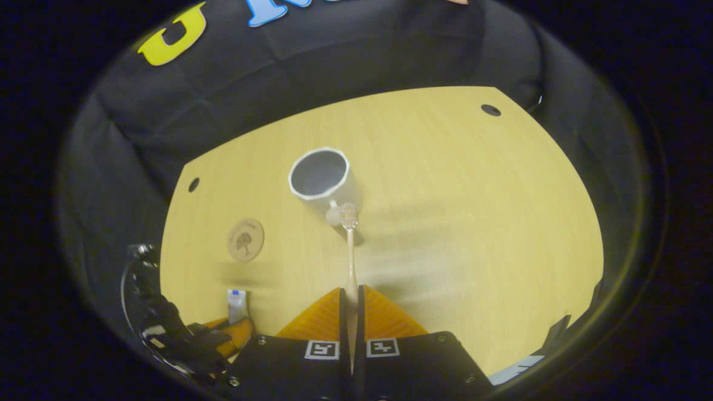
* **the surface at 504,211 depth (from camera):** 10.2 in
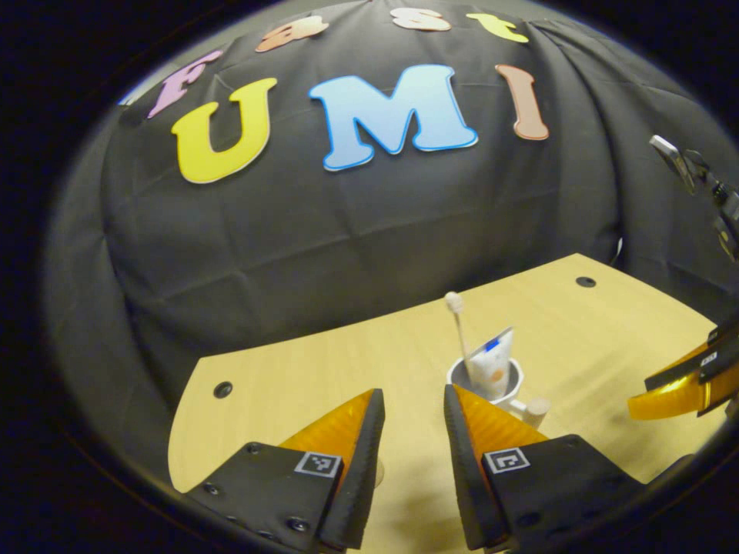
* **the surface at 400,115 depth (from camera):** 20.0 in
